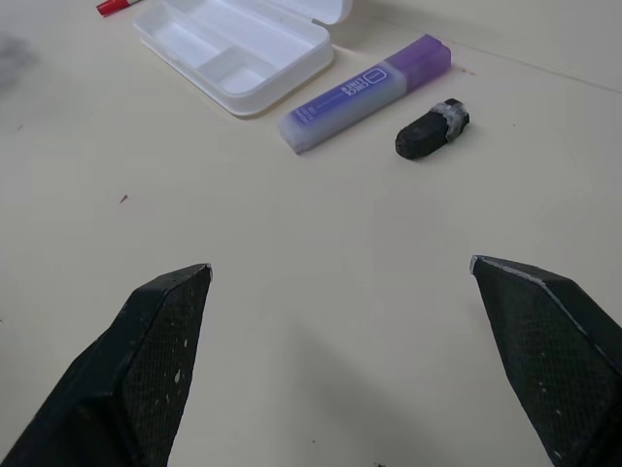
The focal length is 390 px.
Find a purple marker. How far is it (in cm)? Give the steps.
Location: (365, 90)
Edge pixels: (284, 139), (447, 47)
Size in pixels = √((447 - 284)² + (139 - 47)²) = 187 px
Physical size ≈ 11.5 cm
Distance = focal length · physical size / size in pixels = 390 · 11.5 / 187 = 24.0 cm
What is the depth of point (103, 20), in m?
0.415
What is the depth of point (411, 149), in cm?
20.1
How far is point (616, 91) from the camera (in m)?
0.211
